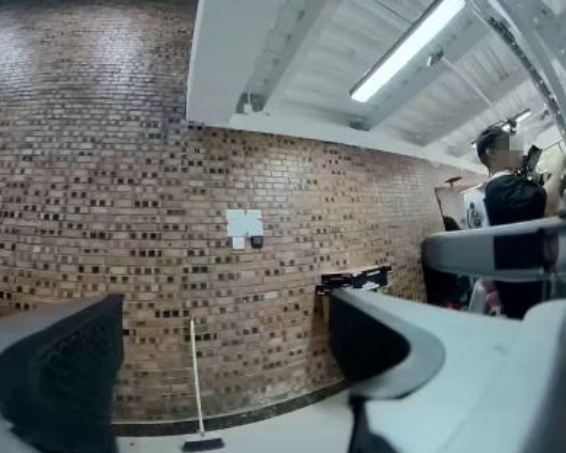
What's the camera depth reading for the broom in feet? That's 4.0ft.
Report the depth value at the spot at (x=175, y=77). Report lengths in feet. It's about 5.4ft away.
